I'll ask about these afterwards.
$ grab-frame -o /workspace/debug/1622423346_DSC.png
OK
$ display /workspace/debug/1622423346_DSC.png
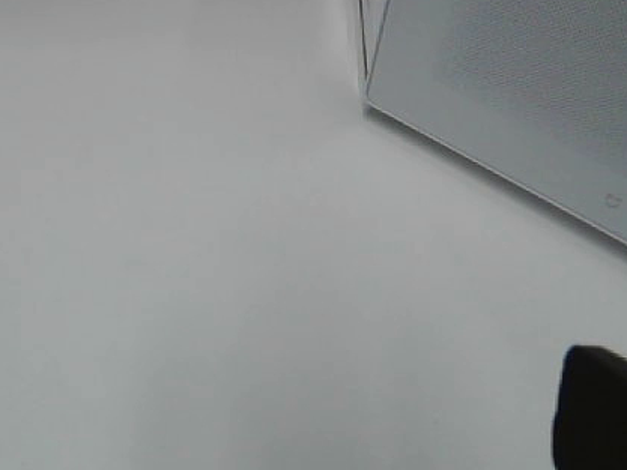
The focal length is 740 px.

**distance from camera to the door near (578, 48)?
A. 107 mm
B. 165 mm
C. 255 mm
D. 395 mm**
D. 395 mm

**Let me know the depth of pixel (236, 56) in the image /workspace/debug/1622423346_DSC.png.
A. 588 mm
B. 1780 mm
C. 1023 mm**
A. 588 mm

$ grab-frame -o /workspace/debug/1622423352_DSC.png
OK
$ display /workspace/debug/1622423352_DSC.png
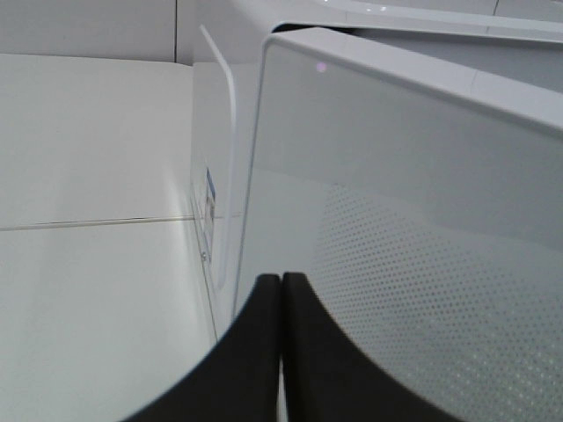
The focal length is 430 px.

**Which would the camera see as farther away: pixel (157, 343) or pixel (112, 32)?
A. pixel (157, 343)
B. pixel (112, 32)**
B. pixel (112, 32)

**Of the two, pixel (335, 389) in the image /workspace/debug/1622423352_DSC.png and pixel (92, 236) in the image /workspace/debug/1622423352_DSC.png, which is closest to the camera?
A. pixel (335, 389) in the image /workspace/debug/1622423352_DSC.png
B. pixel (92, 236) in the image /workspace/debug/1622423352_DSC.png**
A. pixel (335, 389) in the image /workspace/debug/1622423352_DSC.png

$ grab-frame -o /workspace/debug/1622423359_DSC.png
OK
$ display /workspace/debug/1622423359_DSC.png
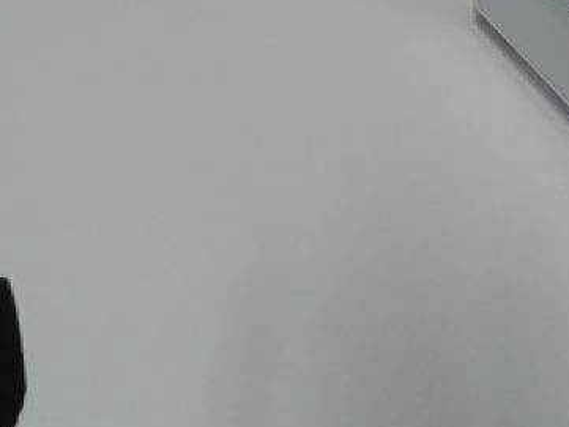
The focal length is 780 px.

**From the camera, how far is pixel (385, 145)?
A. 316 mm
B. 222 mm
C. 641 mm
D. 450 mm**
D. 450 mm

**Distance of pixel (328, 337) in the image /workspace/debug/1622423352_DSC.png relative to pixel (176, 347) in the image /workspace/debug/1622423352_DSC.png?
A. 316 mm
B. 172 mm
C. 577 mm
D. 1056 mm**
A. 316 mm

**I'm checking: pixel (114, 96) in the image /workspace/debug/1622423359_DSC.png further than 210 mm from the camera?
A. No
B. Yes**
B. Yes

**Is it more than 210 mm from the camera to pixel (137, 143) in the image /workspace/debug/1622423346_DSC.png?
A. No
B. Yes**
B. Yes

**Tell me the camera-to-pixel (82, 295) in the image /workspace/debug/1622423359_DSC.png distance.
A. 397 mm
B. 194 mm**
A. 397 mm

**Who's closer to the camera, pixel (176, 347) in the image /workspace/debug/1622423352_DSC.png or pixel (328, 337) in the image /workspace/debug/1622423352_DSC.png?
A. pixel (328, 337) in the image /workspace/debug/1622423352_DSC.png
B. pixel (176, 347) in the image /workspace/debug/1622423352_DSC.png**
A. pixel (328, 337) in the image /workspace/debug/1622423352_DSC.png

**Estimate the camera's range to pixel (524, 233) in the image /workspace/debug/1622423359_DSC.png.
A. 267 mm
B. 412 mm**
B. 412 mm

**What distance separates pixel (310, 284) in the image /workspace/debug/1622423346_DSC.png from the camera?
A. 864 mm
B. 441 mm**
B. 441 mm

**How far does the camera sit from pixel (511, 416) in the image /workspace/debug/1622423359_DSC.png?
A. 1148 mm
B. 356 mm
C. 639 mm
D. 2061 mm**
B. 356 mm

